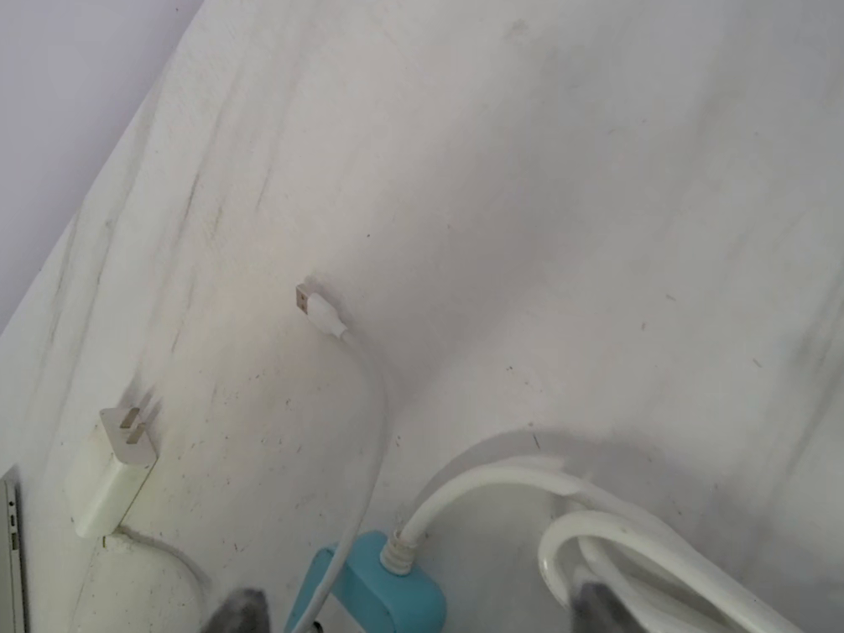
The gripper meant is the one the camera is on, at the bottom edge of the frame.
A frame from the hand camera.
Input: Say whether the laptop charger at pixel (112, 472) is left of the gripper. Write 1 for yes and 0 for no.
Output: 1
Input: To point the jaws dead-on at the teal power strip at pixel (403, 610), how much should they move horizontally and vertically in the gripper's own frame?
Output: left 0.5 centimeters, down 10.7 centimeters
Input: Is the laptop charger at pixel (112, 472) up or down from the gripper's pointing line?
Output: down
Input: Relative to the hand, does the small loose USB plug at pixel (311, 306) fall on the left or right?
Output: left
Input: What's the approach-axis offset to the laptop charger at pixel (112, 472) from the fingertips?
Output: 19.4 centimeters
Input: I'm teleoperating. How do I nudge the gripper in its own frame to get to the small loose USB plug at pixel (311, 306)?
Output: left 5.5 centimeters, down 4.6 centimeters, forward 19.6 centimeters
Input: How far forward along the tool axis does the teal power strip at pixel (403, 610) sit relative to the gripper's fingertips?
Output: 7.9 centimeters
